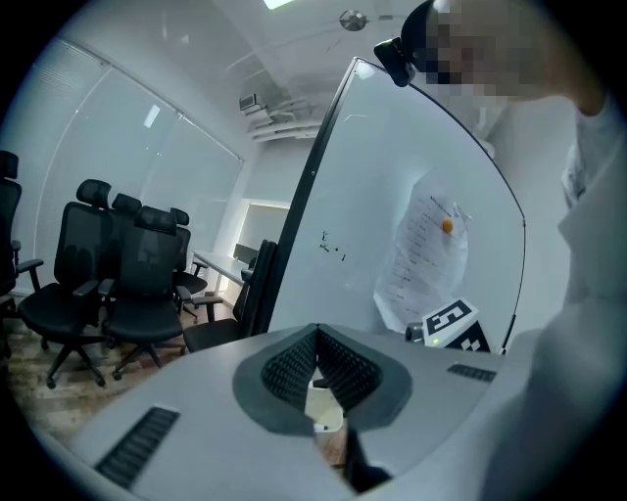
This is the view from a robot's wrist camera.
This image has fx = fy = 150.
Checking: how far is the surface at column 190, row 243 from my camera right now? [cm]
171.4 cm
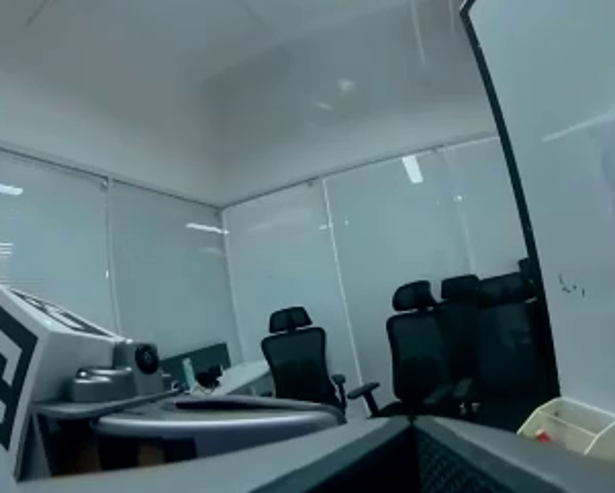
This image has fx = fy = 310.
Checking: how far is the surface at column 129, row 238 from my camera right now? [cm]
232.1 cm
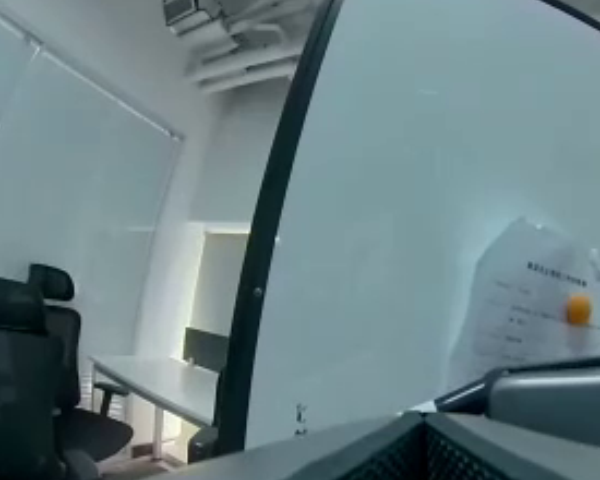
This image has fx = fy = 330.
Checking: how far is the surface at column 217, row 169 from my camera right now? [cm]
259.9 cm
